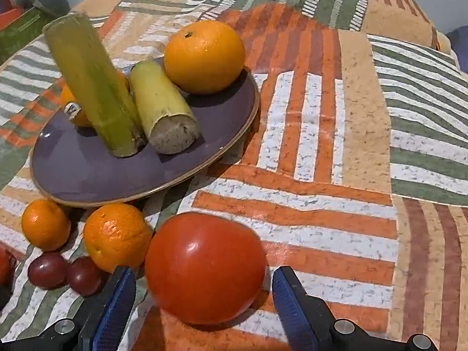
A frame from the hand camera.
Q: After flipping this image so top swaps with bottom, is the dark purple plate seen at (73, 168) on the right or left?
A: left
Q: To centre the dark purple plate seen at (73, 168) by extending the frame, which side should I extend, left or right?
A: left
